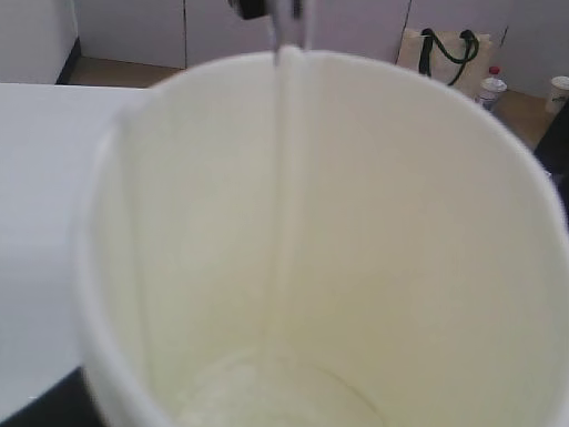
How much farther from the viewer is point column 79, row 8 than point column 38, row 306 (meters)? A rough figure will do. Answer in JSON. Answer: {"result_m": 1.5}
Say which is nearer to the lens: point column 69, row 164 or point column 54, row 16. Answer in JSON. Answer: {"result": "point column 69, row 164"}
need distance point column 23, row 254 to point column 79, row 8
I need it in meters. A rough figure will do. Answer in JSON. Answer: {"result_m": 1.7}
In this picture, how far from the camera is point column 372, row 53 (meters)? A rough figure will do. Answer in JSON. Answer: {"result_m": 2.0}
